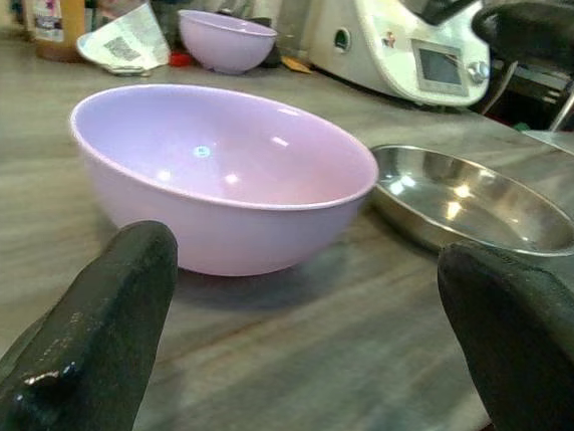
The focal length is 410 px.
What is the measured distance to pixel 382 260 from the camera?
10.15 inches

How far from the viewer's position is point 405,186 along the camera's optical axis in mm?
333

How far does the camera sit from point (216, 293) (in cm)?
19.6

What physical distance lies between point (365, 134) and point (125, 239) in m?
0.438

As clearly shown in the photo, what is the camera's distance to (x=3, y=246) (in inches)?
7.52

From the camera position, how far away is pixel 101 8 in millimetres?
513

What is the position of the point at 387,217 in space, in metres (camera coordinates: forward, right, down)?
(0.282, 0.069, 0.002)

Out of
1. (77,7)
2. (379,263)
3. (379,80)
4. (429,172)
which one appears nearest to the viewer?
(379,263)

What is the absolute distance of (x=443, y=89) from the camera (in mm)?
673

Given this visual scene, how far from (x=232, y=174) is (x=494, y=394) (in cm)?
19.6

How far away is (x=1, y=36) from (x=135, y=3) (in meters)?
0.165

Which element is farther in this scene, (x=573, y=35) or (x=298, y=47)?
(x=298, y=47)

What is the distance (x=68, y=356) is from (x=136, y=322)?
1.8 cm

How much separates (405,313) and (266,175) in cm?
11.4

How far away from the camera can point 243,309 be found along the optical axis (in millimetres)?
192

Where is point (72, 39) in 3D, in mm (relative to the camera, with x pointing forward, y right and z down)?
(459, -243, -199)

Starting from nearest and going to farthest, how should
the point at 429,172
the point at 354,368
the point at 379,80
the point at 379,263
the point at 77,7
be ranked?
the point at 354,368, the point at 379,263, the point at 429,172, the point at 77,7, the point at 379,80

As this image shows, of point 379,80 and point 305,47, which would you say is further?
point 305,47

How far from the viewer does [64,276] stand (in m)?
0.184

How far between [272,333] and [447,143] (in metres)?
0.444

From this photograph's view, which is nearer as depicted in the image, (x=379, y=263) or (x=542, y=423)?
(x=542, y=423)

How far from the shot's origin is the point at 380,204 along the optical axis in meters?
0.281

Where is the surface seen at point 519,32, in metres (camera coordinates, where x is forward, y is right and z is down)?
(0.216, 0.122, -0.096)
